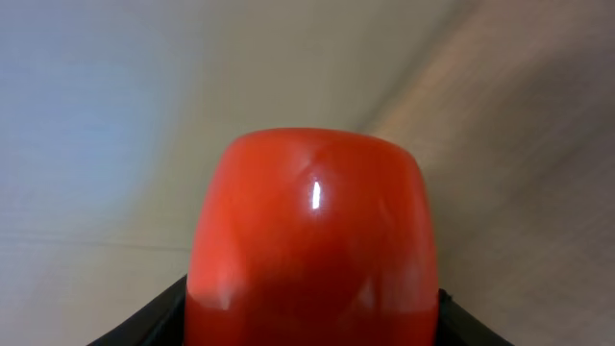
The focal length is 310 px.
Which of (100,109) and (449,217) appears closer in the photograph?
(100,109)

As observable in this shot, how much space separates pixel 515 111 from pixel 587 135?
1.26 inches

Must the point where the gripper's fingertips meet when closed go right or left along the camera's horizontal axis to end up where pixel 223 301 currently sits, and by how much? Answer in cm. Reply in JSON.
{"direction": "left", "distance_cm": 1.7}

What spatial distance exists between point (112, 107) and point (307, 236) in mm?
124

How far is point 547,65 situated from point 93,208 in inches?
9.82

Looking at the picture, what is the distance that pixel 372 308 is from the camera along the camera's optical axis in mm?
63

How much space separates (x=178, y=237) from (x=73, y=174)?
0.078 m

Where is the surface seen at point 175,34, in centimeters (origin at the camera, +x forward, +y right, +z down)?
(13.4, -5.6, -6.0)

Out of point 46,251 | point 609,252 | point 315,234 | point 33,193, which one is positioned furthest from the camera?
point 46,251

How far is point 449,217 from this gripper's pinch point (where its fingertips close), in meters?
0.111

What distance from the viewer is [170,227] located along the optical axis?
0.658 ft

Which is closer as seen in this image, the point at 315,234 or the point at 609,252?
the point at 315,234

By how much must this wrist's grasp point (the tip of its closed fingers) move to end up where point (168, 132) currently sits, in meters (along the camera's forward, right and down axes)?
(0.065, -0.070, -0.055)

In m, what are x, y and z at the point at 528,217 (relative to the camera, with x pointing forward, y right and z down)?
(0.148, 0.107, 0.022)

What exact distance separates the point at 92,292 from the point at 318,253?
0.691 ft

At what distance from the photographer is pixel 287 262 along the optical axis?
2.54 inches

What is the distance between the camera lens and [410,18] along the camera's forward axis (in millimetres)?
188

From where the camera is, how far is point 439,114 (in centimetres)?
18.8

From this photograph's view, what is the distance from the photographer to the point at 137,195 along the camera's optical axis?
175 millimetres

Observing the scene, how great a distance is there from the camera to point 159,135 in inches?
6.23

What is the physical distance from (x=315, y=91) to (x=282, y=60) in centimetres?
3.2

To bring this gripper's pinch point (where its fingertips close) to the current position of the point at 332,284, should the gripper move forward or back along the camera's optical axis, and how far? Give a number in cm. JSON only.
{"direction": "back", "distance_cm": 3.2}

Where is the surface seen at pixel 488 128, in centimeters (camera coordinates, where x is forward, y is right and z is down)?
(16.9, 10.0, -2.4)

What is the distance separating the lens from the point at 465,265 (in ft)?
0.527

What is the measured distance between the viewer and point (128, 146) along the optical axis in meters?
0.155

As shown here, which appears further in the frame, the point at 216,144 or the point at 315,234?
the point at 216,144

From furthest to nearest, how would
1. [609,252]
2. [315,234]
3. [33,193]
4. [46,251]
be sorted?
[46,251] → [33,193] → [609,252] → [315,234]
